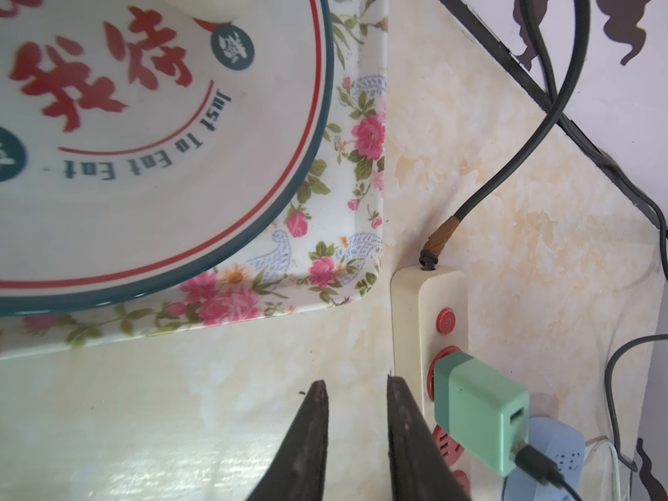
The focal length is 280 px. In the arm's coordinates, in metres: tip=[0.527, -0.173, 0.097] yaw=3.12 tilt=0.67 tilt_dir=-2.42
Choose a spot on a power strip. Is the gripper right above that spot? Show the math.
Power strip: at (416, 329)
Spot straight below the gripper: (284, 330)
Error right in the image ≈ 0.079 m
Error up in the image ≈ -0.005 m
Image right, in the arm's axes = (cos(yaw), sin(yaw)) = (cos(3.12), sin(3.12)) = (-1.000, 0.022)
Image up, in the arm's axes = (-sin(yaw), cos(yaw)) = (-0.022, -1.000)
Move = error right × image right + error up × image up = 0.079 × (-1.000, 0.022) + (-0.005) × (-0.022, -1.000) = (-0.079, 0.007) m
Goal = tip + move = (0.527, -0.173) + (-0.079, 0.007) = (0.448, -0.166) m
Distance to move = √((-0.079)² + 0.007²) = 0.079 m
Lined up (within 0.02 m)? 0.079 ≥ 0.02, so no
